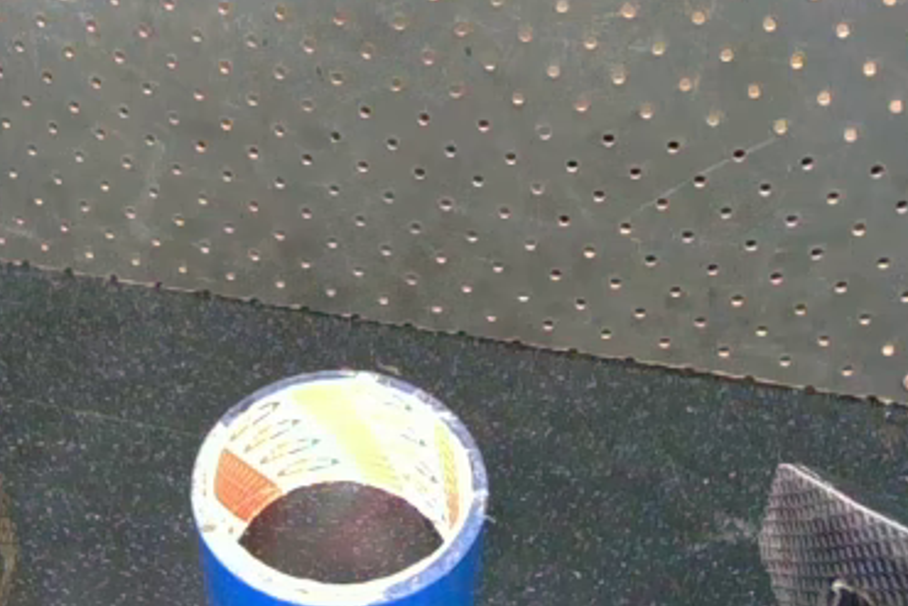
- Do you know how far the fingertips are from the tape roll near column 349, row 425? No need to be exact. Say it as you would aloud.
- Nineteen centimetres.
